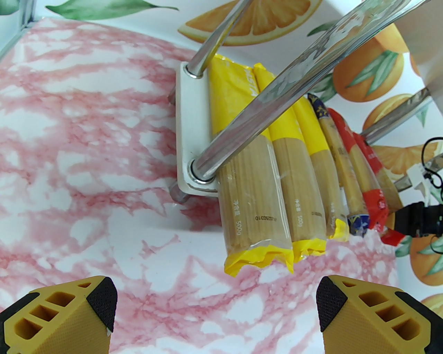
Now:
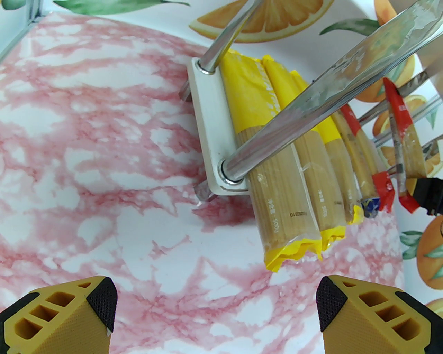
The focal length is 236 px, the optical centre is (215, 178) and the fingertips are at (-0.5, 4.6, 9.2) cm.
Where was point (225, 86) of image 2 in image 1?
[210, 90]
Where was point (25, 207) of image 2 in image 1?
[19, 209]
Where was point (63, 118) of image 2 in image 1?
[55, 122]
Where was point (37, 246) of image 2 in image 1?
[32, 246]
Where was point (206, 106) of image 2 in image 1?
[186, 108]
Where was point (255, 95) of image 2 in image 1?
[237, 99]
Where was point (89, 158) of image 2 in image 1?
[80, 161]
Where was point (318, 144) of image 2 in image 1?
[301, 152]
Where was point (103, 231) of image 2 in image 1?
[94, 232]
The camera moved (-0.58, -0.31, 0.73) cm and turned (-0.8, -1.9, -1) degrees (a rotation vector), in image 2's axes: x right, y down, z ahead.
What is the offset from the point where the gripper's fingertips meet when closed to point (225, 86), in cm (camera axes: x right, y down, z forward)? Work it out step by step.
Same point in image 1: (210, 90)
Lens distortion: small
With the camera's turn undone = (210, 90) rotated by (0.8, 1.9, 1) degrees = (219, 86)
Parallax in x = 219 − 225 = -6 px, too small to triangulate
Depth ≈ 28.6 cm
Right of the camera ≈ 1.4 cm
Down from the camera ≈ -11.9 cm
Offset = (right, down, depth) − fingertips = (1.4, -11.9, 28.6) − (-0.5, 4.6, 9.2) = (1.9, -16.5, 19.4) cm
Between the fingers? no
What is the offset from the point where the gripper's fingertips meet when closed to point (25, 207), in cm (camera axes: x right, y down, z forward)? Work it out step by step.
Same point in image 1: (19, 209)
Lens distortion: small
With the camera's turn undone = (19, 209) rotated by (0.8, 1.9, 1) degrees = (32, 202)
Parallax in x = 32 − 25 = 7 px, too small to triangulate
Depth ≈ 17.8 cm
Right of the camera ≈ -19.8 cm
Down from the camera ≈ 3.0 cm
Offset = (right, down, depth) − fingertips = (-19.8, 3.0, 17.8) − (-0.5, 4.6, 9.2) = (-19.3, -1.6, 8.6) cm
Between the fingers? no
